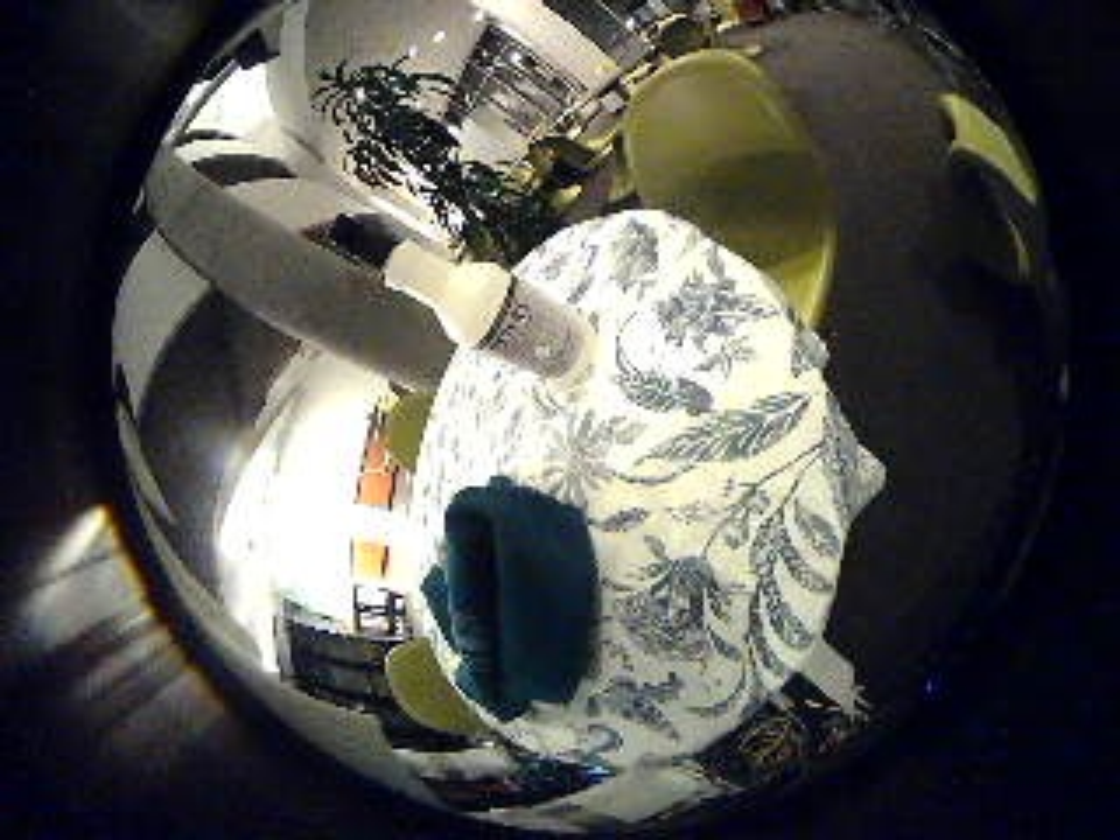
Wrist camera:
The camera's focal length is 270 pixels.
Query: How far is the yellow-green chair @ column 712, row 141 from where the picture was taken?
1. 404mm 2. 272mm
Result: 1
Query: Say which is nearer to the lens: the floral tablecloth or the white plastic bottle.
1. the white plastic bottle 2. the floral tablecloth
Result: 2
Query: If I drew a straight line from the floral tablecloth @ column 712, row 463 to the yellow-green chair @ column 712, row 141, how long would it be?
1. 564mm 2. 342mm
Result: 1
